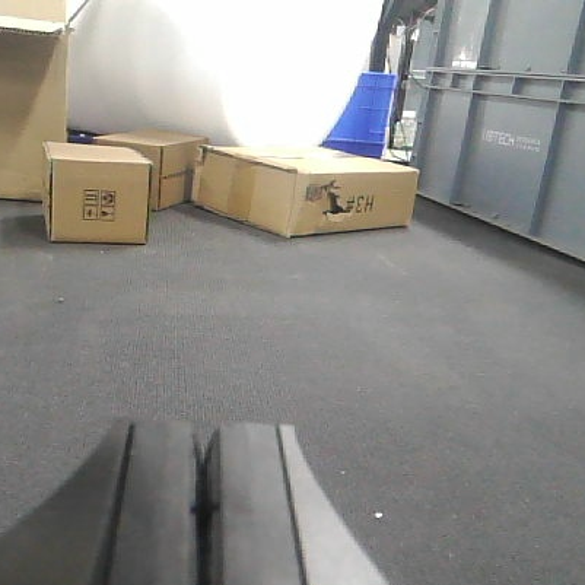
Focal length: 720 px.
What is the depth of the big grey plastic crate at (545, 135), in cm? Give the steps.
True span ~ 21.6 cm
Opposite edges: (540, 241), (549, 75)
Apparent span = sqrt((549 - 540)**2 + (241 - 75)**2) = 166 px
Depth = focal length * true span / apparent span = 720 * 21.6 / 166 = 93.7 cm
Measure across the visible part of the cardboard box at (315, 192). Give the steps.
True span ~ 31.1 cm
Opposite edges: (194, 191), (415, 194)
Apparent span = sqrt((415 - 194)**2 + (194 - 191)**2) = 221 px
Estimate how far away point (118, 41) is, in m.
1.106
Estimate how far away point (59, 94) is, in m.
0.968
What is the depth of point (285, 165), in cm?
91.8
